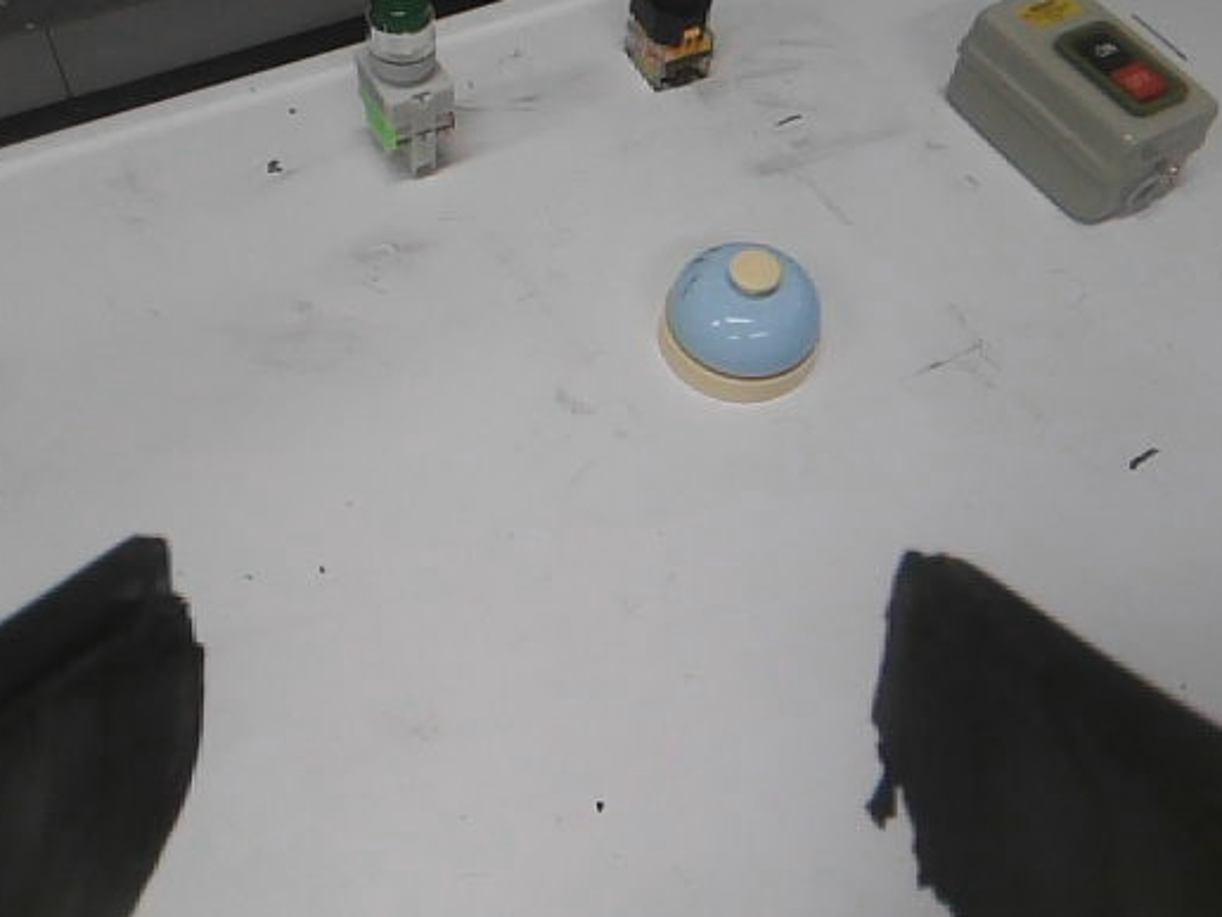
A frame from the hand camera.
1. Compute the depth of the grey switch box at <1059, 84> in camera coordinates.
19.1 inches
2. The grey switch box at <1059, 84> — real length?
4.3 inches
